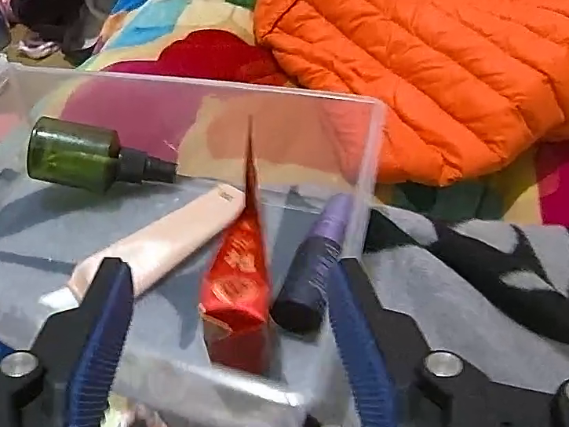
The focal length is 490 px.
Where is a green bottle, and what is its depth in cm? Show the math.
Position in the image: (79, 154)
Edges: (27, 146), (177, 176)
Apparent size = sqrt((177 - 27)^2 + (176 - 146)^2) = 153 px
Physical size ≈ 9.8 cm
Depth = focal length * physical size / apparent size = 490 * 9.8 / 153 = 31.4 cm
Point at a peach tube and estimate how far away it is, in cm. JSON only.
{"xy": [158, 248], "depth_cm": 26.0}
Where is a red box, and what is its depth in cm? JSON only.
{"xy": [240, 268], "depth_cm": 19.1}
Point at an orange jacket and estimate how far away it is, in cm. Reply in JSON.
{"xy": [448, 40], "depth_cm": 43.5}
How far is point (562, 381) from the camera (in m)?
0.170
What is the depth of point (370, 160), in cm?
20.7
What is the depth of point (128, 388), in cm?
18.8
